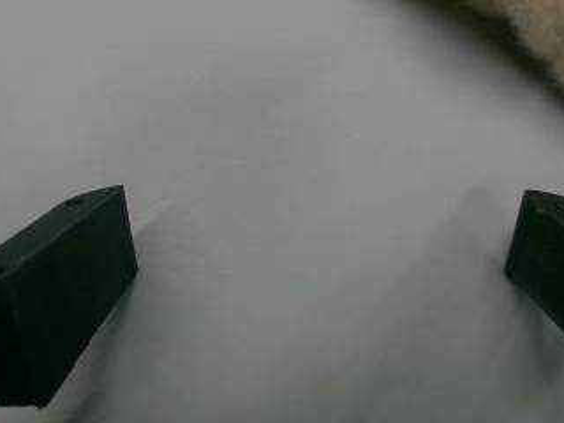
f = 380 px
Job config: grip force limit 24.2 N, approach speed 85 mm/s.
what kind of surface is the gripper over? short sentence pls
It's over a plain, smooth, light grey or white surface.

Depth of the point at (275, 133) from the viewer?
112 mm.

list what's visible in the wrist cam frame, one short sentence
Two dark gripper fingers, a pale surface, and a bit of something tan and fuzzy at the top right.

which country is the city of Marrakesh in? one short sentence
Marrakesh is in Morocco.

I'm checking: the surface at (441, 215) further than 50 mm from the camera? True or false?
True.

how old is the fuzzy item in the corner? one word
Unknown

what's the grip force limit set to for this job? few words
24.2 N

